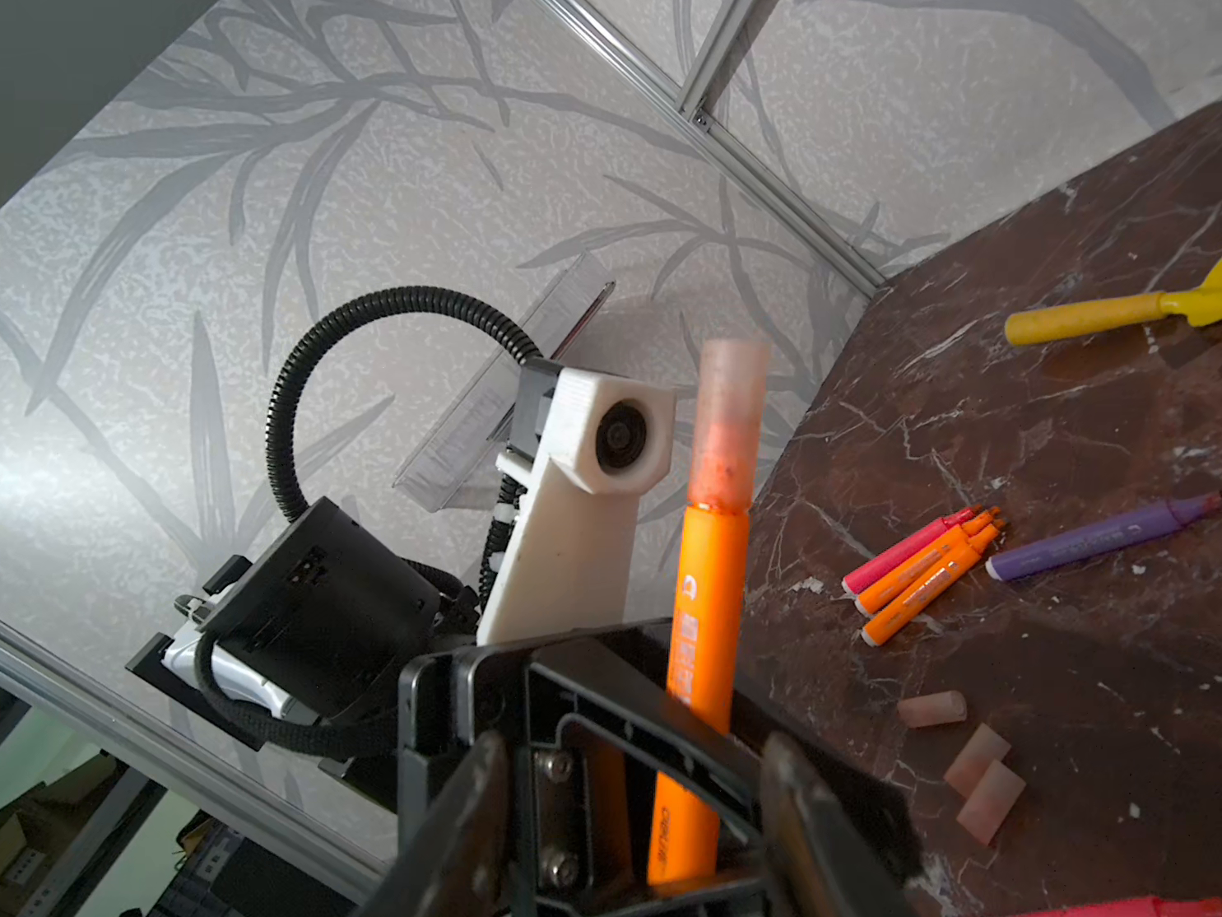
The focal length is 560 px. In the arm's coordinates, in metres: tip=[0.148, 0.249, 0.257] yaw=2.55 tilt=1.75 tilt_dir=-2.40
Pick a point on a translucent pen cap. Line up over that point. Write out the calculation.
Translucent pen cap: pixel (731, 400)
Where the gripper would land: (728, 838)
Gap right in the picture: about 0.058 m
Gap up in the picture: about 0.036 m
Picture right, in the arm's axes = (cos(yaw), sin(yaw)) = (cos(2.55), sin(2.55)) = (-0.830, 0.558)
Picture up, in the arm's axes = (-sin(yaw), cos(yaw)) = (-0.558, -0.830)
Move = gap right * picture right + gap up * picture up = 0.058 * (-0.830, 0.558) + 0.036 * (-0.558, -0.830) = (-0.068, 0.002) m
New position = tip + move = (0.148, 0.249) + (-0.068, 0.002) = (0.080, 0.251) m
Length of the move = sqrt((-0.068)^2 + 0.002^2) = 0.068 m
Lined up before moving (within 0.02 m)? 0.068 >= 0.02, so no
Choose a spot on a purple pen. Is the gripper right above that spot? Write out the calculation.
Purple pen: pixel (1164, 516)
Where the gripper would land: (728, 838)
Gap right in the picture: about 0.157 m
Gap up in the picture: about 0.189 m
Picture right, in the arm's axes = (cos(yaw), sin(yaw)) = (cos(2.55), sin(2.55)) = (-0.830, 0.558)
Picture up, in the arm's axes = (-sin(yaw), cos(yaw)) = (-0.558, -0.830)
Move = gap right * picture right + gap up * picture up = 0.157 * (-0.830, 0.558) + 0.189 * (-0.558, -0.830) = (-0.236, -0.069) m
New position = tip + move = (0.148, 0.249) + (-0.236, -0.069) = (-0.088, 0.180) m
Length of the move = sqrt((-0.236)^2 + (-0.069)^2) = 0.246 m
Lined up (within 0.02 m)? 0.246 >= 0.02, so no
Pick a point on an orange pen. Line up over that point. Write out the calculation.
Orange pen: pixel (912, 602)
Where the gripper would land: (728, 838)
Gap right in the picture: about 0.041 m
Gap up in the picture: about 0.288 m
Picture right, in the arm's axes = (cos(yaw), sin(yaw)) = (cos(2.55), sin(2.55)) = (-0.830, 0.558)
Picture up, in the arm's axes = (-sin(yaw), cos(yaw)) = (-0.558, -0.830)
Move = gap right * picture right + gap up * picture up = 0.041 * (-0.830, 0.558) + 0.288 * (-0.558, -0.830) = (-0.195, -0.216) m
New position = tip + move = (0.148, 0.249) + (-0.195, -0.216) = (-0.047, 0.033) m
Length of the move = sqrt((-0.195)^2 + (-0.216)^2) = 0.291 m
Lined up before moving (within 0.02 m)? 0.291 >= 0.02, so no
